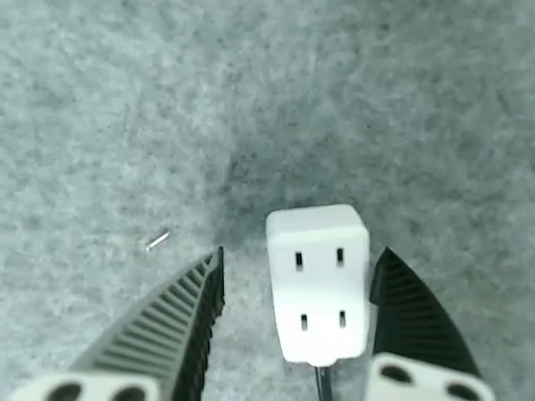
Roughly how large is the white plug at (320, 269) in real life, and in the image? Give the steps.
Real size ≈ 4.8 cm
Endpoints: (314, 207), (330, 365)
Size in pixels = √((330 - 314)² + (365 - 207)²) = 159 px
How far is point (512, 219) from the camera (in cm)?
13.1
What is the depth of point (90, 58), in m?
0.107
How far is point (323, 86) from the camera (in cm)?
11.3
